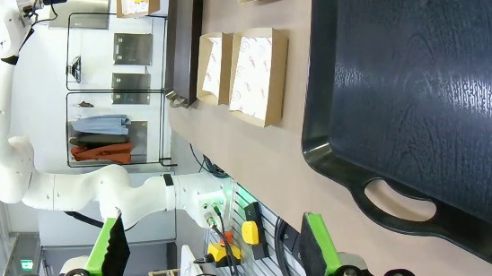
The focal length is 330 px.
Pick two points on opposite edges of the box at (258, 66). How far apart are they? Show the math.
Real size ≈ 14.9 cm
Endpoints: (254, 124), (261, 28)
Apparent size = √((261 - 254)² + (124 - 28)²) = 96 px
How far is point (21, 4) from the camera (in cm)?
54.8
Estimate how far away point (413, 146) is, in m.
0.251
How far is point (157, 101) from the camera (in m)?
4.200
